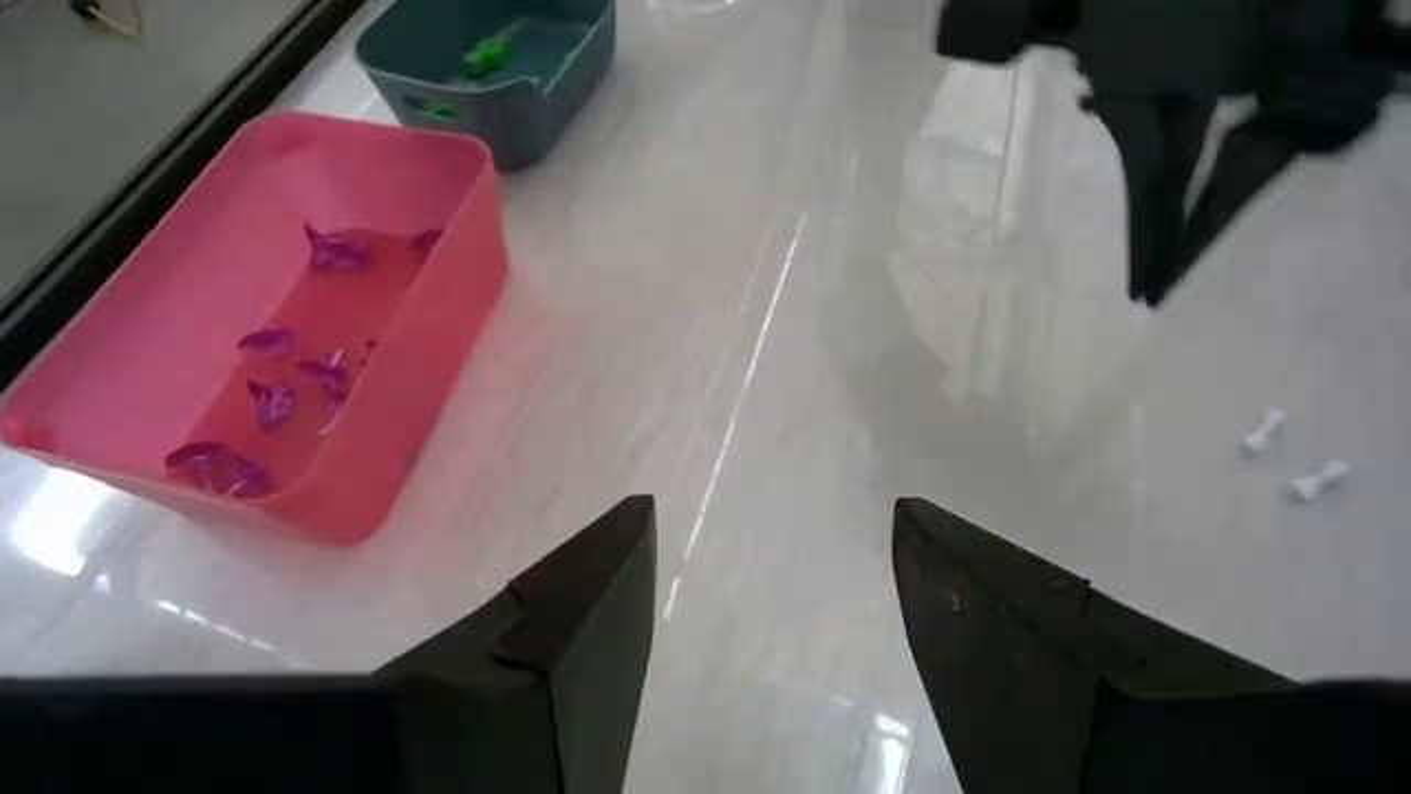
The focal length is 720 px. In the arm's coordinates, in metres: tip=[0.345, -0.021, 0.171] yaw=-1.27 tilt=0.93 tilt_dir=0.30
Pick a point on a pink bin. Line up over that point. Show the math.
Pink bin: at (128, 393)
Where the gripper would land: (745, 725)
Gap right in the image ≈ -0.252 m
Gap up in the image ≈ 0.122 m
Image right, in the arm's axes = (cos(yaw), sin(yaw)) = (cos(-1.27), sin(-1.27)) = (0.296, -0.955)
Image up, in the arm's axes = (-sin(yaw), cos(yaw)) = (0.955, 0.296)
Move = gap right × image right + gap up × image up = -0.252 × (0.296, -0.955) + 0.122 × (0.955, 0.296) = (0.042, 0.277) m
New position = tip + move = (0.345, -0.021) + (0.042, 0.277) = (0.387, 0.256) m
Distance to move = √(0.042² + 0.277²) = 0.280 m
Already lined up (within 0.02 m)? 0.280 ≥ 0.02, so no
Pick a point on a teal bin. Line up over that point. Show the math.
Teal bin: at (488, 67)
Where the gripper would land: (745, 725)
Gap right in the image ≈ -0.150 m
Gap up in the image ≈ 0.378 m
Image right, in the arm's axes = (cos(yaw), sin(yaw)) = (cos(-1.27), sin(-1.27)) = (0.296, -0.955)
Image up, in the arm's axes = (-sin(yaw), cos(yaw)) = (0.955, 0.296)
Move = gap right × image right + gap up × image up = -0.150 × (0.296, -0.955) + 0.378 × (0.955, 0.296) = (0.317, 0.255) m
New position = tip + move = (0.345, -0.021) + (0.317, 0.255) = (0.662, 0.234) m
Distance to move = √(0.317² + 0.255²) = 0.407 m
Already lined up (within 0.02 m)? 0.407 ≥ 0.02, so no
